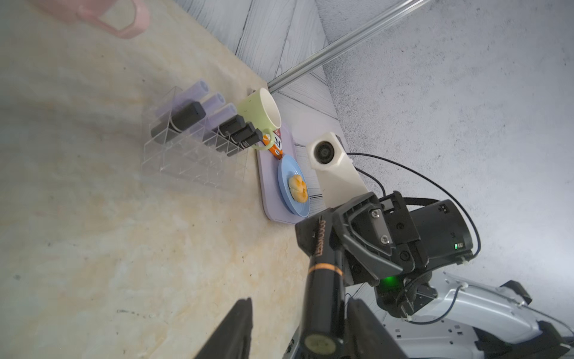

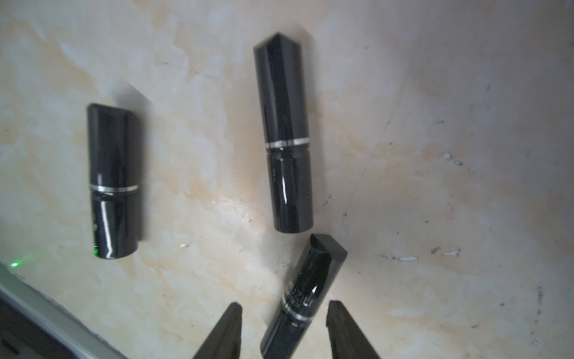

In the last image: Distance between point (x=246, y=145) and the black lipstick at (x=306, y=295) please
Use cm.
7.9
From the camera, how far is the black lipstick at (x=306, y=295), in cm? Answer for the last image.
10.4
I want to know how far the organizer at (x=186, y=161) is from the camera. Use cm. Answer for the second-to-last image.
31.2
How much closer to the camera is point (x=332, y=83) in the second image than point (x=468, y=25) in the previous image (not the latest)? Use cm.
54.0
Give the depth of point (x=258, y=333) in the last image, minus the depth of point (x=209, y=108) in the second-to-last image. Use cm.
-13.4
